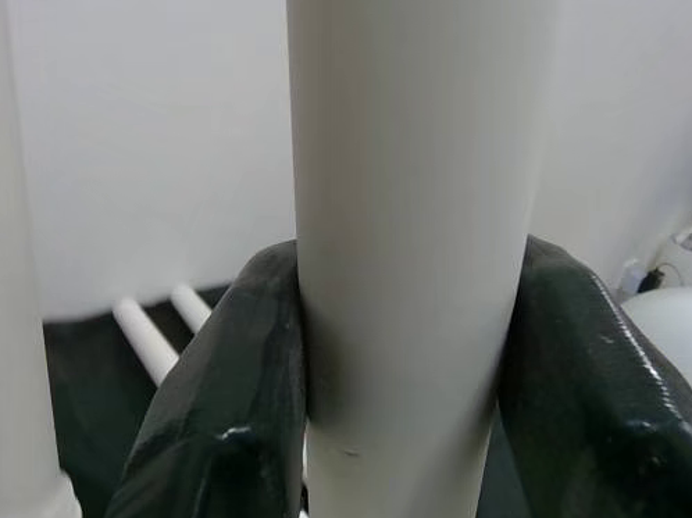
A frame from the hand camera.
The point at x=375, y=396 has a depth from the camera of 8 cm.
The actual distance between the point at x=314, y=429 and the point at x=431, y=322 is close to 3 cm.
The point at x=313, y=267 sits 7 cm from the camera.
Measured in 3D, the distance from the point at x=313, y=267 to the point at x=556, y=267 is 3 cm.
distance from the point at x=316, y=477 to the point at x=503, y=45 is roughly 7 cm
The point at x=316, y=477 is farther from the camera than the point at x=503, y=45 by 3 cm.
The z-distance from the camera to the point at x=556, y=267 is 7 cm.
